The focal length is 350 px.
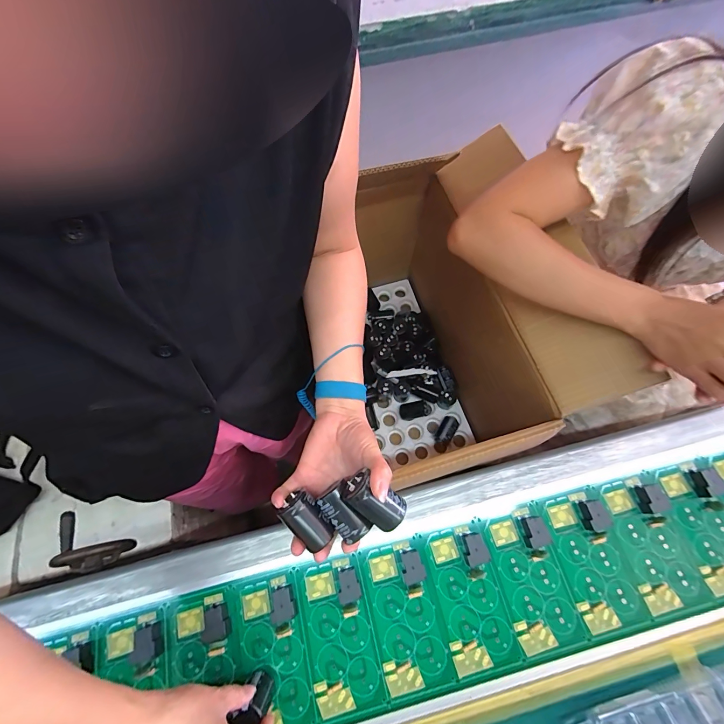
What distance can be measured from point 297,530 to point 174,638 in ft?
0.811

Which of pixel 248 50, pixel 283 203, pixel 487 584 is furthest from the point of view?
pixel 487 584

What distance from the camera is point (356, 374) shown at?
0.396 meters

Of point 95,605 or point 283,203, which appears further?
point 95,605

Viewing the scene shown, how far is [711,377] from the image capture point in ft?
1.079

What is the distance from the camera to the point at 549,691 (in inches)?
14.91

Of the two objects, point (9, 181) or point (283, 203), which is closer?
point (9, 181)

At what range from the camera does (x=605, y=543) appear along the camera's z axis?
436mm

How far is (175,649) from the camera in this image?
0.414 metres

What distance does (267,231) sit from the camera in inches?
9.76

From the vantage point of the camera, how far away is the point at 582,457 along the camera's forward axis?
0.472 m

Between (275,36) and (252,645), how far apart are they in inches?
21.85

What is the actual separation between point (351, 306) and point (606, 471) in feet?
1.301

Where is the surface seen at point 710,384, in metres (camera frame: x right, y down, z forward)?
(0.328, 0.022, 0.332)

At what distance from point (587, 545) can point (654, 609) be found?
0.294ft

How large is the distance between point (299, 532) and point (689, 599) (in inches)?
18.24

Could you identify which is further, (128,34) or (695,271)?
(695,271)

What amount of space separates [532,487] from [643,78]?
464 millimetres

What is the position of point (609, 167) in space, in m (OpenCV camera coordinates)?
(0.267, -0.210, 0.381)

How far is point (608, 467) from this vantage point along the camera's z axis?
0.464 m

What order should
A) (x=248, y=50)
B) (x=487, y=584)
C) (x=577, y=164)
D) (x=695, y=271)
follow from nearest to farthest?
1. (x=248, y=50)
2. (x=577, y=164)
3. (x=487, y=584)
4. (x=695, y=271)

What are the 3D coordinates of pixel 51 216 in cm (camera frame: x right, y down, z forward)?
(-14.2, -6.7, 16.2)

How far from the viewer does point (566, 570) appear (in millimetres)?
430
